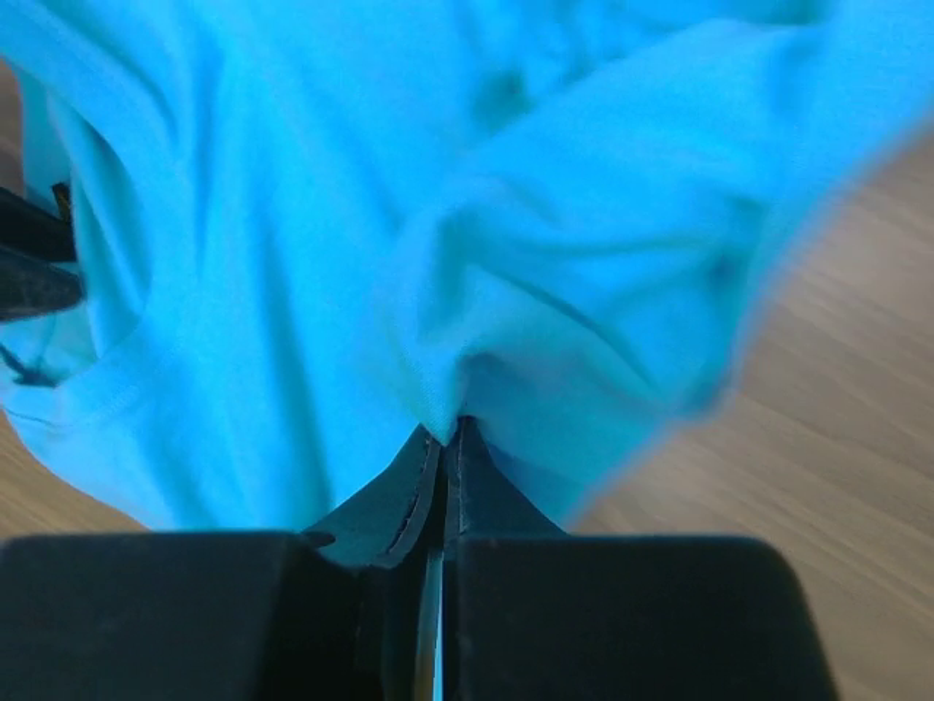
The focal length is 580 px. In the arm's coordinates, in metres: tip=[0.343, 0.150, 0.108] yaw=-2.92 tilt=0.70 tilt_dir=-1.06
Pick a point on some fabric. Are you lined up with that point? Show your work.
Fabric: pixel (368, 218)
Spot straight below the gripper: (483, 389)
Error right in the image: about -0.045 m
Error up in the image: about 0.055 m
Image right, in the arm's axes = (cos(yaw), sin(yaw)) = (cos(-2.92), sin(-2.92)) = (-0.976, -0.220)
Image up, in the arm's axes = (-sin(yaw), cos(yaw)) = (0.220, -0.976)
Move = error right * image right + error up * image up = -0.045 * (-0.976, -0.220) + 0.055 * (0.220, -0.976) = (0.056, -0.044) m
Goal = tip + move = (0.343, 0.150) + (0.056, -0.044) = (0.399, 0.106) m
Length of the move = sqrt(0.056^2 + (-0.044)^2) = 0.071 m
Lined up (within 0.02 m)? 0.071 >= 0.02, so no
